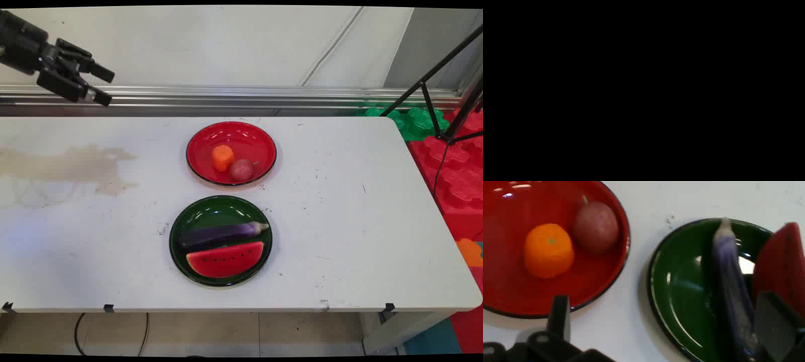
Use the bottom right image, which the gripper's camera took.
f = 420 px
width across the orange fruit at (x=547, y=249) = 0.06 m
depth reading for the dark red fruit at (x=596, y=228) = 0.53 m
